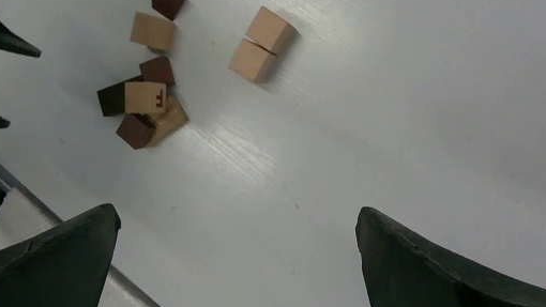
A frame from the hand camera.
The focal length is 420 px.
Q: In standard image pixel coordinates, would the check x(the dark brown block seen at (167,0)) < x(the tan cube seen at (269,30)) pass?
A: yes
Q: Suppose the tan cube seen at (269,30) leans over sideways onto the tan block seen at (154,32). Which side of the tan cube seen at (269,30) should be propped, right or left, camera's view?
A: left
